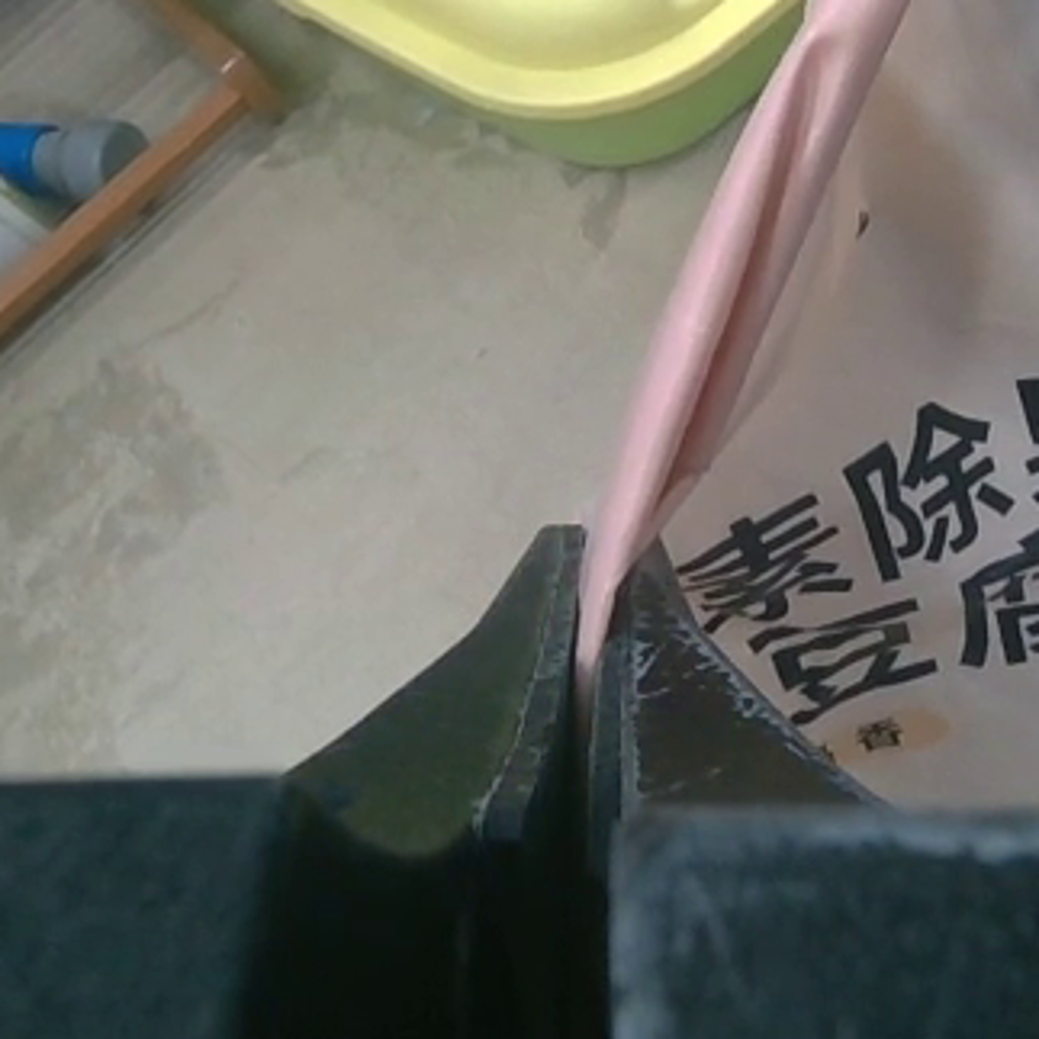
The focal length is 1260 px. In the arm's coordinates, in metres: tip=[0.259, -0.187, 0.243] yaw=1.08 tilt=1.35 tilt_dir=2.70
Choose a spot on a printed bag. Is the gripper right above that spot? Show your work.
Printed bag: pixel (1008, 525)
Spot straight below the gripper: (806, 827)
Gap right in the image ≈ 0.050 m
Gap up in the image ≈ 0.013 m
Image right, in the arm's axes = (cos(yaw), sin(yaw)) = (cos(1.08), sin(1.08)) = (0.471, 0.882)
Image up, in the arm's axes = (-sin(yaw), cos(yaw)) = (-0.882, 0.471)
Move = gap right · image right + gap up · image up = 0.050 · (0.471, 0.882) + 0.013 · (-0.882, 0.471) = (0.012, 0.050) m
Goal = tip + move = (0.259, -0.187) + (0.012, 0.050) = (0.271, -0.137) m
Length of the move = √(0.012² + 0.050²) = 0.051 m
Lined up (within 0.02 m)? 0.051 ≥ 0.02, so no
